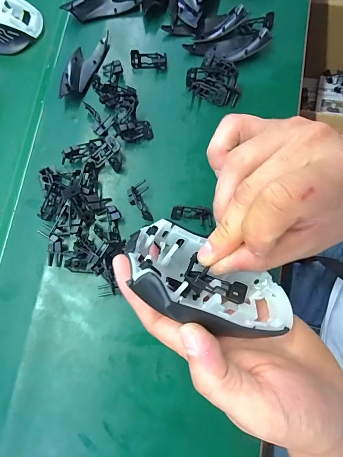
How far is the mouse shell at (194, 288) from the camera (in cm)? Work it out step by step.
Opposite edges: (126, 246), (289, 331)
Real size ~ 12.1 cm
Size in the image = sqrt((289 - 126)**2 + (331 - 246)**2) = 184 px
Focal length ~ 310 px
Depth = focal length * real size / size in the image = 310 * 12.1 / 184 = 20.4 cm
